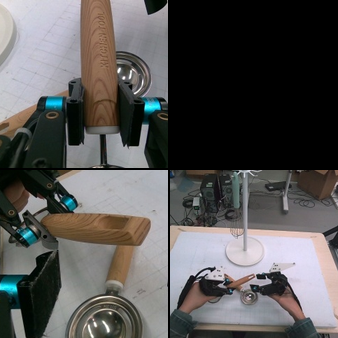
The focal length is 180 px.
### Distance from camera: which is greater, point (75,312) or point (94,181)?
It's point (94,181).

### How far off is the steel measuring scoop at (103,327) from point (79,268)?
~3.8 inches

### which one closer to camera, the steel measuring scoop at (103,327) or point (39,282)?
Point (39,282), I think.

### What is the distance between the camera and point (79,268)?
Point (79,268) sits about 9.7 inches away.

### Compute the depth of point (63,303) in camera coordinates.
Roughly 8.5 inches.

### Estimate the distance that separates point (39,282) and point (156,287).
Best guess: 5.8 inches.

### Please tell me the depth of point (89,284) as seen from the camera.
Its depth is about 8.7 inches.

### From this vantage point, how far off is point (156,287)?
About 7.3 inches.

